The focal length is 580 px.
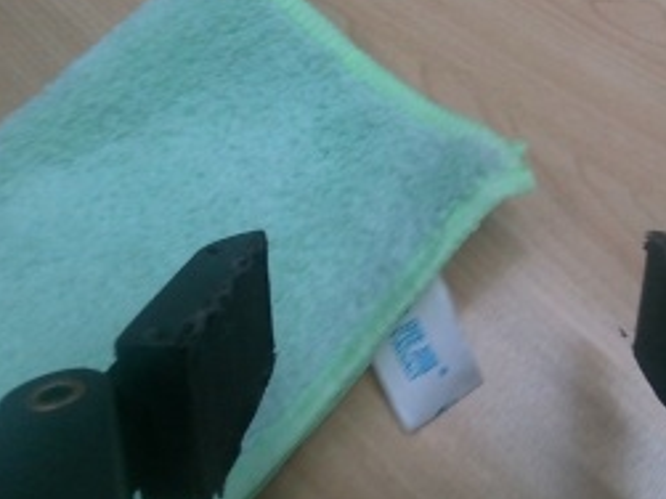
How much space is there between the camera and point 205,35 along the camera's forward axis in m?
0.156

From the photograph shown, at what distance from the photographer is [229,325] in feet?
0.265

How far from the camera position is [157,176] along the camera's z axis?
15.7 centimetres

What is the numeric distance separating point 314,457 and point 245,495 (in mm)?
16

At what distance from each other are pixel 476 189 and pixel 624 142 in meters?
0.052

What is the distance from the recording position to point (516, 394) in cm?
12.4

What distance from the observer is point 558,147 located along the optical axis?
0.147m

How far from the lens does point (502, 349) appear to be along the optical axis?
0.128 metres

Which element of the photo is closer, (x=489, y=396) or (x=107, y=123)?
(x=489, y=396)

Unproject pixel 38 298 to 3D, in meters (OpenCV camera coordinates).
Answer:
(-0.072, 0.012, 0.153)

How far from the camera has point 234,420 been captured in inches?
3.23

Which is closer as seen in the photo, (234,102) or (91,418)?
(91,418)

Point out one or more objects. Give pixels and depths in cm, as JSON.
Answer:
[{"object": "white label", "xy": [428, 370], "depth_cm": 12.8}, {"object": "towel", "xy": [110, 224], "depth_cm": 15.6}]

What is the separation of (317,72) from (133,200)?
58 millimetres

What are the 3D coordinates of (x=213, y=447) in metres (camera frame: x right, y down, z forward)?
(-0.015, 0.025, 0.075)

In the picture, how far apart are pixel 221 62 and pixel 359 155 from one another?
4.6 centimetres

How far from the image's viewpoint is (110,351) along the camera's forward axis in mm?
125

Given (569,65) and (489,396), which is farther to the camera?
(569,65)
